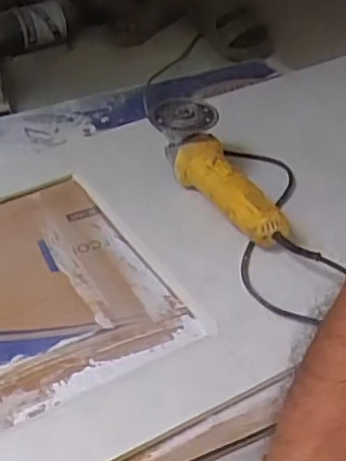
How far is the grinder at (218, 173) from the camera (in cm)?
90.5
